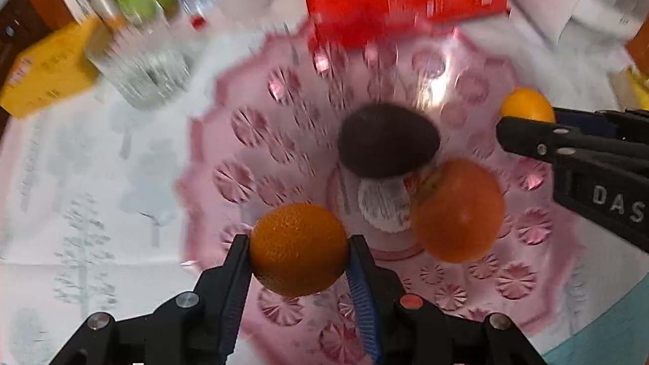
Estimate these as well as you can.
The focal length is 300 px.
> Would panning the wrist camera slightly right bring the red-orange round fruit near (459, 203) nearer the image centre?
yes
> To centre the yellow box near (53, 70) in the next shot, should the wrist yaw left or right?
left
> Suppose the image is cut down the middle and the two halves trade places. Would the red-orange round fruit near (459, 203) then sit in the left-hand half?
yes
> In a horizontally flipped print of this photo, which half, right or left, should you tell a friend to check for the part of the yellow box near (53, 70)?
right
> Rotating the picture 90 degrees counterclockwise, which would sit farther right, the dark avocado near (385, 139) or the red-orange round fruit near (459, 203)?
the red-orange round fruit
